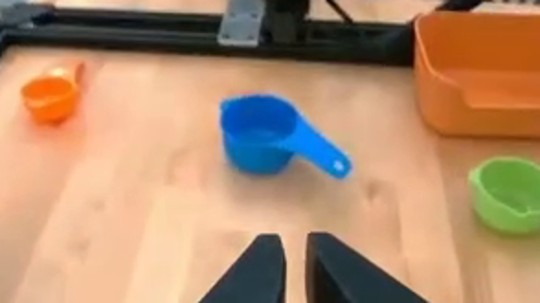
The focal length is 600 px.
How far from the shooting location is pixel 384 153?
63.6 centimetres

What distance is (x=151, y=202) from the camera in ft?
1.874

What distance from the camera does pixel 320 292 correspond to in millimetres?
91

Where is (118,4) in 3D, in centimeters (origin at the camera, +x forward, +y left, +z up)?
(84.8, 21.9, 21.2)

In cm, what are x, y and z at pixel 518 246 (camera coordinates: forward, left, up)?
(54.5, -22.3, -8.6)

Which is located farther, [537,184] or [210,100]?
[210,100]

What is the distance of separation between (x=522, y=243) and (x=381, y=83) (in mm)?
264

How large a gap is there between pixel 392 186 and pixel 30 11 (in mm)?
540

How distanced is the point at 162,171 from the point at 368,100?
0.260m

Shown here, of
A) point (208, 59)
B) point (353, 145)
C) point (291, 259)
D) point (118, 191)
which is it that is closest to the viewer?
point (291, 259)

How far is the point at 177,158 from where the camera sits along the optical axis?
2.028ft

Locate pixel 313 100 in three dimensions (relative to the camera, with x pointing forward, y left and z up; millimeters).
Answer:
(702, -49, 60)

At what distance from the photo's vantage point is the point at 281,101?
0.618 metres

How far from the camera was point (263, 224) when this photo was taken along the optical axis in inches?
21.80

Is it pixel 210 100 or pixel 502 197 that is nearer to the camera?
pixel 502 197

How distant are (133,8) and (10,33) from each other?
0.562 ft

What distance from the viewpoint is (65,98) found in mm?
645

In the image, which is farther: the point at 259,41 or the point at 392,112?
the point at 259,41

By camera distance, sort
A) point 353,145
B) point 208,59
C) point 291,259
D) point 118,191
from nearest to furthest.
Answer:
point 291,259 < point 118,191 < point 353,145 < point 208,59

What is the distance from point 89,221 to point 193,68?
0.265m

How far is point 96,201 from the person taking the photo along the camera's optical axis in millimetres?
569

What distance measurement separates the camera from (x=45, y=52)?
2.492 feet

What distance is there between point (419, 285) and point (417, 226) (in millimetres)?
66
